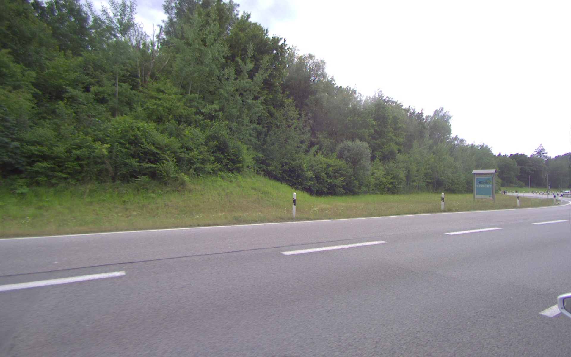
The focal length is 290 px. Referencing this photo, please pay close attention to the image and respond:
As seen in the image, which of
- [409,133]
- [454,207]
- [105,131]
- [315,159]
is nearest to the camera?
[105,131]

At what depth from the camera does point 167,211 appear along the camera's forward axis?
12554 mm

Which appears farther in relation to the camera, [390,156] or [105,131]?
[390,156]

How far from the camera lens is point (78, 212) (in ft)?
35.9

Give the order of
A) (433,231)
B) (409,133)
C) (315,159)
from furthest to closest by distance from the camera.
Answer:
(409,133), (315,159), (433,231)

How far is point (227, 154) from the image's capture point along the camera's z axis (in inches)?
725

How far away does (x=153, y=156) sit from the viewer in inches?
572

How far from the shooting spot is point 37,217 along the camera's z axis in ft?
33.5

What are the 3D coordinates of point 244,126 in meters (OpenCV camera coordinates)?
(-3.22, -3.91, 21.88)

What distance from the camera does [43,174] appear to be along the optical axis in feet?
39.2

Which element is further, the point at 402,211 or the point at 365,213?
the point at 402,211

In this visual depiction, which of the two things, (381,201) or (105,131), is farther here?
(381,201)

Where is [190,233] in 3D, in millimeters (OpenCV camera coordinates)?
(-2583, 1342, 7786)

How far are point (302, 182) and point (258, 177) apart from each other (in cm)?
827

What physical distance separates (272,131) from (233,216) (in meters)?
19.0

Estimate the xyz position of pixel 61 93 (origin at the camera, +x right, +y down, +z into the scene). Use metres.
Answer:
(-11.05, -4.09, 14.28)

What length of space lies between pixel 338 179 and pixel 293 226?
74.0ft

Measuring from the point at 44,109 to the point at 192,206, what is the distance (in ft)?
30.2

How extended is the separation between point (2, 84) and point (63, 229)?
9587 millimetres

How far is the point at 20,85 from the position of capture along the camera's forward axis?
13468 millimetres

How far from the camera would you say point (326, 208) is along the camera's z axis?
16545mm

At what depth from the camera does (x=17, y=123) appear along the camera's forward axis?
11864mm

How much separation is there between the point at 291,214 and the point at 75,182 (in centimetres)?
937
